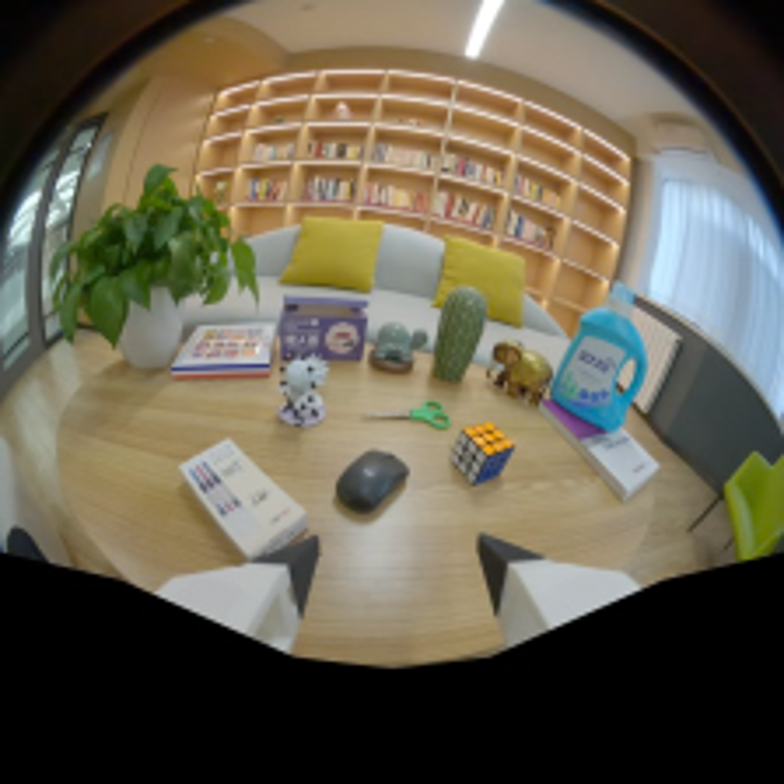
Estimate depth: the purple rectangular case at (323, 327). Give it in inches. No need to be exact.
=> Estimated at 21 inches.
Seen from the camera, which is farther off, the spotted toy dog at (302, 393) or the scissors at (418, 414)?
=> The scissors sits farther back.
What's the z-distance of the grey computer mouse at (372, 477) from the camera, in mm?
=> The depth is 310 millimetres.
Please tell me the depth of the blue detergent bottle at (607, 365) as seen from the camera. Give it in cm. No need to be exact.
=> The depth is 45 centimetres.
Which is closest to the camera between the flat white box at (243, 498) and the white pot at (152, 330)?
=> It looks like the flat white box is nearer.
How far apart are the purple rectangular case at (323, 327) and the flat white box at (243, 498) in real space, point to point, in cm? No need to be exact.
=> Looks like 35 centimetres.
